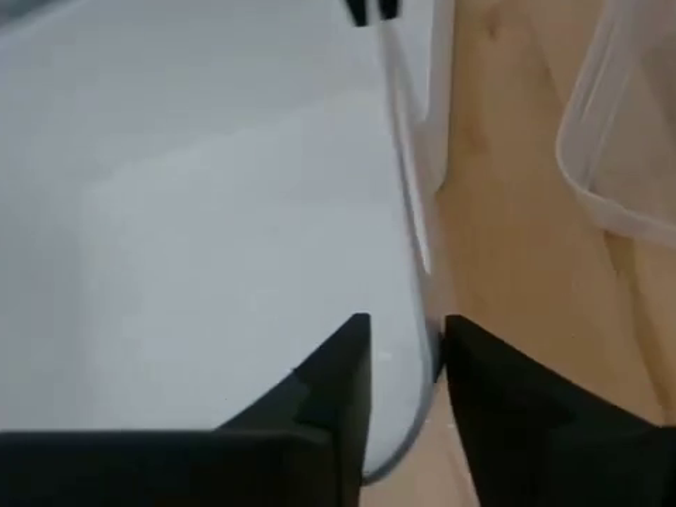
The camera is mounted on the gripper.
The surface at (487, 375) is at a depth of 7.8 centimetres.
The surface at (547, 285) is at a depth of 25.4 centimetres.
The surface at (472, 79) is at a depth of 29.9 centimetres.
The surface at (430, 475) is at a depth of 26.6 centimetres.
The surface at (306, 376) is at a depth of 7.3 centimetres.
